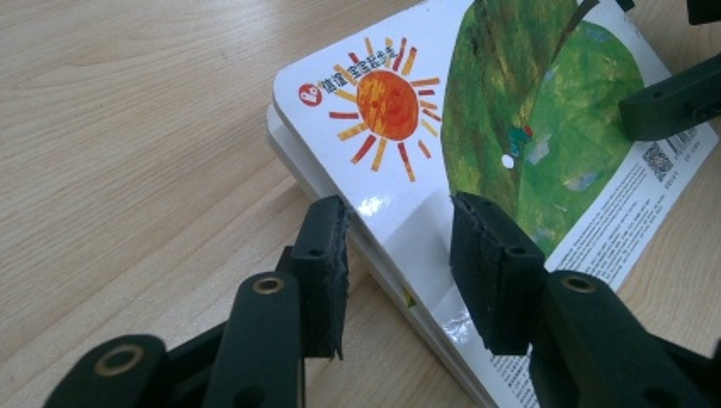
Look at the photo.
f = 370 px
Operator: Depth estimate for the book at (510, 109), please. In cm, please. No need to be exact. Write numbers in words.
Robot: Thirteen centimetres
Operator: Depth estimate for the surface at (582, 124), please. In cm, please. No need to be exact. Write numbers in words.
Robot: Sixteen centimetres
Operator: Depth estimate for the surface at (538, 320), please. In cm, please. No need to be exact. Write numbers in words.
Robot: Seven centimetres
Operator: Depth estimate for the surface at (155, 131), please. In cm, please. No need to be exact. Write numbers in words.
Robot: Sixteen centimetres
